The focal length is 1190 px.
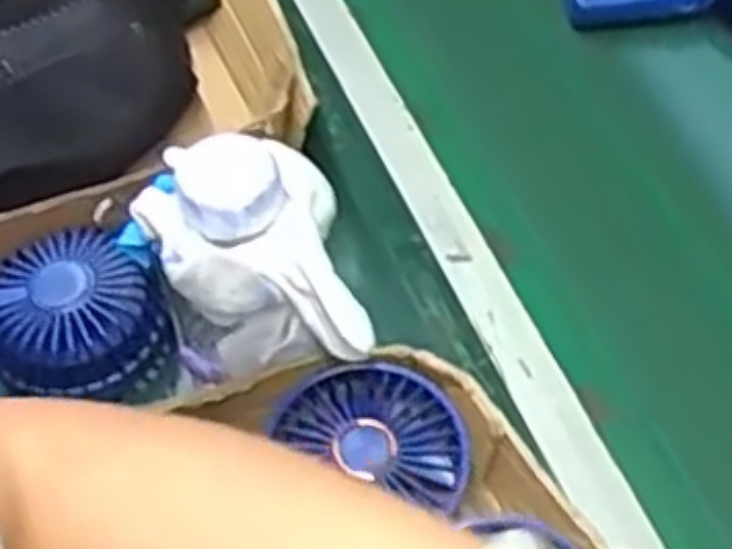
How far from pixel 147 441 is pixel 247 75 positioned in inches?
14.76

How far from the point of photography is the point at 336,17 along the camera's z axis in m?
0.749

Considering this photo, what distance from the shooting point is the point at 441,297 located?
0.616 m

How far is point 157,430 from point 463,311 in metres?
0.257

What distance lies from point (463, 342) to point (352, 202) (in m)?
0.106

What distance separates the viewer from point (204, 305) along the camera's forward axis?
0.475 metres

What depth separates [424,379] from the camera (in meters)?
0.523

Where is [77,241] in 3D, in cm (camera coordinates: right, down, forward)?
(-14.3, -1.6, 58.0)

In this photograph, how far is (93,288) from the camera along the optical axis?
0.557 meters

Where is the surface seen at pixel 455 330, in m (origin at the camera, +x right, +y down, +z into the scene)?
(0.045, 0.028, 0.602)

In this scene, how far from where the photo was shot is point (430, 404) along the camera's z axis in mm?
520

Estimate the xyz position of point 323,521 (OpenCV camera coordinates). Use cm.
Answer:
(-1.3, 7.5, 36.5)

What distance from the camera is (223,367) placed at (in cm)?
52.3

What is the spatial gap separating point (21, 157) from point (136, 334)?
0.400ft

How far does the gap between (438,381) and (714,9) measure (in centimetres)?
37.1

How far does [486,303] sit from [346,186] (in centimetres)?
10.5

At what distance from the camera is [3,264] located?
56.7 centimetres

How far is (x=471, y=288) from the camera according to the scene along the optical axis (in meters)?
0.623
